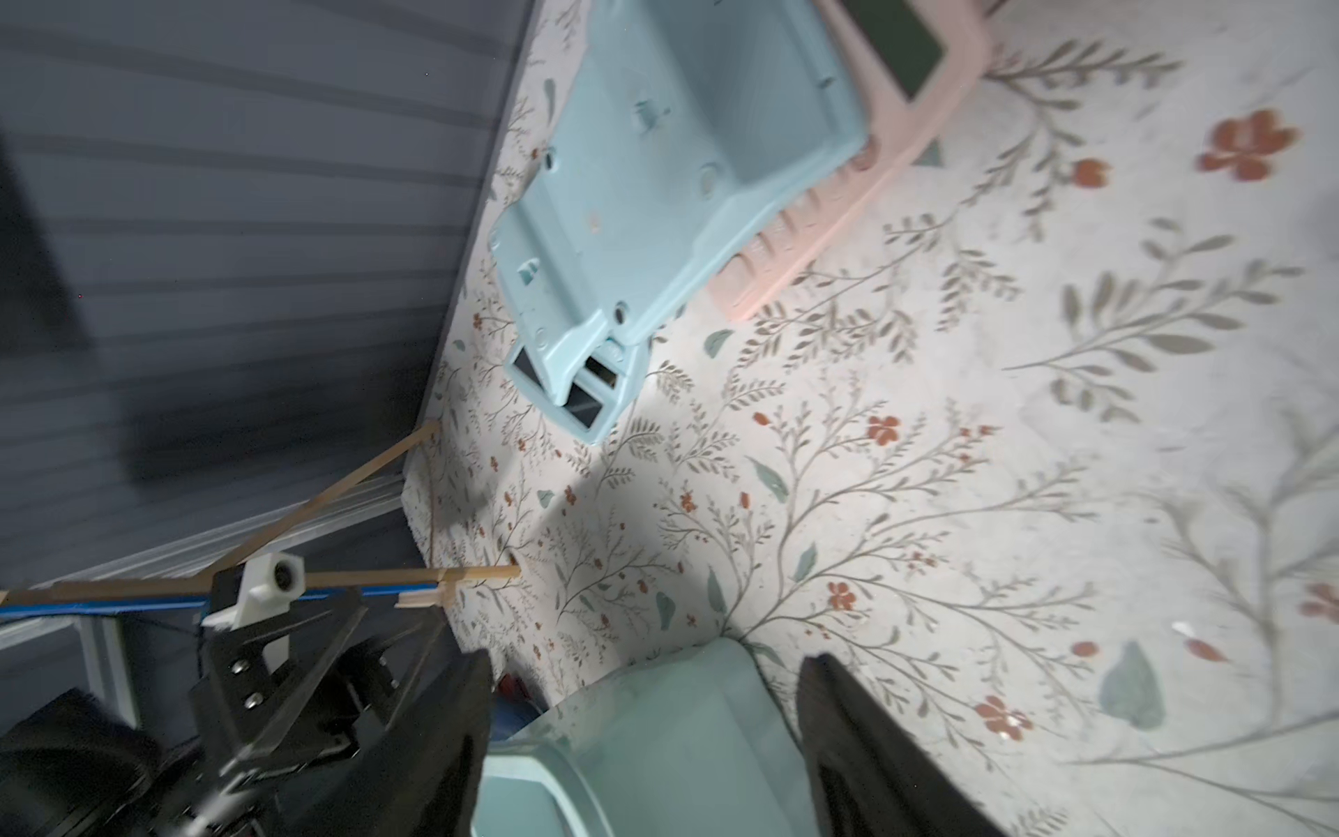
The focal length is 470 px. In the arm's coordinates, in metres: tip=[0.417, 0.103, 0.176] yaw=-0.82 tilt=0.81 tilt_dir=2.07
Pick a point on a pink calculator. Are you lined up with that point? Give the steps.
Pink calculator: pixel (913, 47)
Spot straight below the gripper: (923, 456)
Offset right in the picture ≈ -0.011 m
Offset up in the picture ≈ 0.136 m
Picture right, in the arm's axes = (cos(yaw), sin(yaw)) = (cos(-0.82), sin(-0.82)) = (0.682, -0.731)
Picture up, in the arm's axes = (-sin(yaw), cos(yaw)) = (0.731, 0.682)
Move = offset right × picture right + offset up × picture up = -0.011 × (0.682, -0.731) + 0.136 × (0.731, 0.682) = (0.092, 0.101) m
New position = tip + move = (0.417, 0.103) + (0.092, 0.101) = (0.509, 0.204) m
Length of the move = √(0.092² + 0.101²) = 0.137 m
Lined up (within 0.02 m)? 0.137 ≥ 0.02, so no
